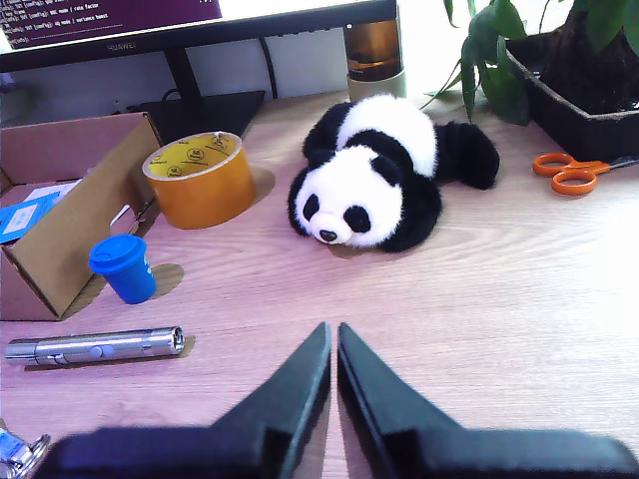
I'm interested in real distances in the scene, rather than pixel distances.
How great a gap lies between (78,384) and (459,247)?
0.870 feet

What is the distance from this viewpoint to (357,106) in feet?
1.278

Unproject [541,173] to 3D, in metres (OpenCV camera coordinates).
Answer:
(0.178, -0.055, 0.376)

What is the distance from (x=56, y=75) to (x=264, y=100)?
292 mm

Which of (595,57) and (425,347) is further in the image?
(595,57)

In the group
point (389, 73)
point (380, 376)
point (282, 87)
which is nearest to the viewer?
point (380, 376)

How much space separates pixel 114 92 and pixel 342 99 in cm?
32.5

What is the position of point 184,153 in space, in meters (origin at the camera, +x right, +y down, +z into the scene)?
(-0.131, -0.080, 0.423)

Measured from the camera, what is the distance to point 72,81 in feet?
2.085

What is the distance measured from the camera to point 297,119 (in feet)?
1.811

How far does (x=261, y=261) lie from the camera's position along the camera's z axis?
34.8 cm

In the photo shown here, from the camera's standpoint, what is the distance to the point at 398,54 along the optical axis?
1.626ft

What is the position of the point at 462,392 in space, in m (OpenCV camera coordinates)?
(0.071, 0.080, 0.237)

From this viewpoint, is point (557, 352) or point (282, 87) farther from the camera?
point (282, 87)

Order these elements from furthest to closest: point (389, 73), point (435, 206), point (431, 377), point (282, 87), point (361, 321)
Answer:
point (282, 87), point (389, 73), point (435, 206), point (361, 321), point (431, 377)

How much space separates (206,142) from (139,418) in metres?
0.260

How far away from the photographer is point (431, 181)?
35.4 cm

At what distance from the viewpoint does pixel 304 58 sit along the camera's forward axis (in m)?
0.589

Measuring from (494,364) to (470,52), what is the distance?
13.22 inches

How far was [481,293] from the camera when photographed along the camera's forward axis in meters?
0.288

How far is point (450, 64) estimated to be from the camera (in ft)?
1.856

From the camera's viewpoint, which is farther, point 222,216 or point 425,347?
point 222,216

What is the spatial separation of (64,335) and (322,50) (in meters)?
0.442
